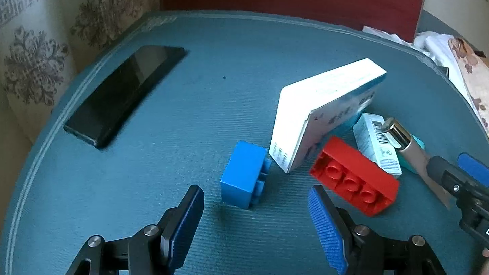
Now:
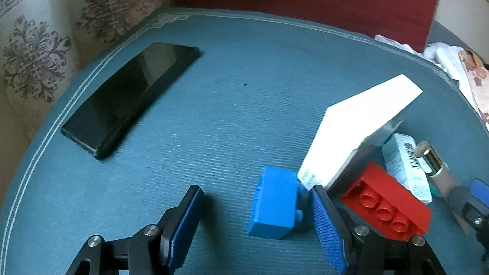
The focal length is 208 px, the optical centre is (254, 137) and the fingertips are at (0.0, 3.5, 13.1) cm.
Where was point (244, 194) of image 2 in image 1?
[220, 170]
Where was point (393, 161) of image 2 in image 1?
[363, 139]
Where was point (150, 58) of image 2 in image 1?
[141, 59]
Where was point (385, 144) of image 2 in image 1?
[356, 123]
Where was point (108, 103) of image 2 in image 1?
[101, 105]
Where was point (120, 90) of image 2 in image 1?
[111, 94]
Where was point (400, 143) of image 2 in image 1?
[369, 121]
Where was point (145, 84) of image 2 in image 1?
[137, 82]
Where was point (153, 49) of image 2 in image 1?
[143, 51]
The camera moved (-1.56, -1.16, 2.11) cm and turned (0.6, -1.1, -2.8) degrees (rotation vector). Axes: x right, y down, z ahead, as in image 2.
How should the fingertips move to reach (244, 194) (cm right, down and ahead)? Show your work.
Same point in image 1: (220, 170)
Lens distortion: small
Corrected for the turn = (220, 170) rotated by (-0.6, 1.1, 2.8) degrees = (222, 171)
Disparity in y = 171 − 194 = -23 px
Pixels from centre = 171 − 137 = 34 px
Depth = (focal length × move down − pixels from centre × move ahead) ÷ disparity = (208 × (-1.16) − 34 × 2.11) ÷ (-23) = (-241.28 − 71.74) ÷ (-23) = -313.02 ÷ (-23) = 13.6 cm
Right of the camera = (x − centre x) × depth ÷ focal length = (244 − 254) × 13.6 ÷ 208 = -0.7 cm
Down from the camera = (y − centre y) × depth ÷ focal length = (194 − 137) × 13.6 ÷ 208 = 3.7 cm
Offset = (right, down, depth) − fingertips = (-0.7, 3.7, 13.6) − (0.0, 3.5, 13.1) = (-0.7, 0.2, 0.5) cm
Between the fingers? yes
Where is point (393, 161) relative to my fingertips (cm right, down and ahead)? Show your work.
Same point in image 1: (363, 139)
Lens distortion: too large to triangulate
Depth ≈ 14.1 cm
Right of the camera ≈ 11.3 cm
Down from the camera ≈ 2.0 cm
Offset = (right, down, depth) − fingertips = (11.3, 2.0, 14.1) − (0.0, 3.5, 13.1) = (11.3, -1.5, 1.0) cm
Between the fingers? no
